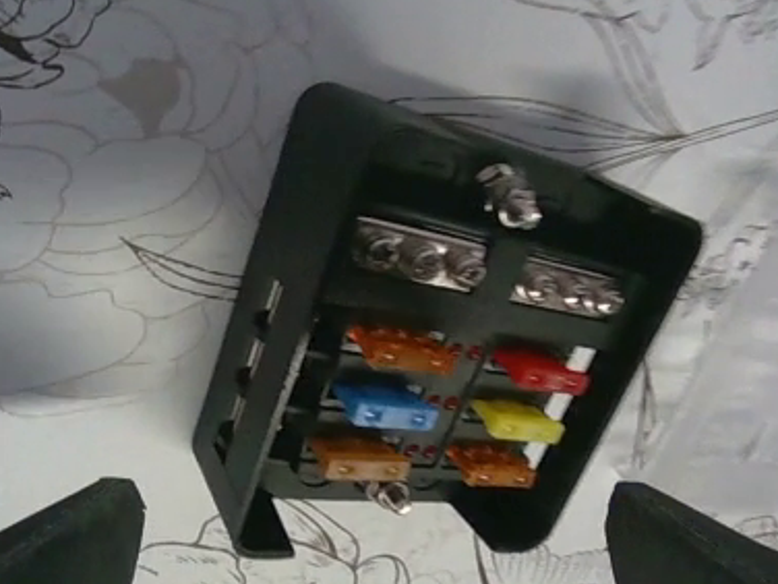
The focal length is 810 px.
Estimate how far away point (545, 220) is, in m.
0.16
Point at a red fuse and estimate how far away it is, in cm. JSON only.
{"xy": [532, 369], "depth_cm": 17.1}
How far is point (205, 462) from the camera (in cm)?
17.2
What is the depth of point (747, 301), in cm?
24.3
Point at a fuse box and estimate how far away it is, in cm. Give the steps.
Location: (454, 301)
Endpoints: (387, 507), (508, 144)
Size in the image = sqrt((508 - 387)^2 + (507 - 144)^2) = 383 px
True size: about 7.9 cm
Depth = focal length * true size / size in the image = 810 * 7.9 / 383 = 16.7 cm
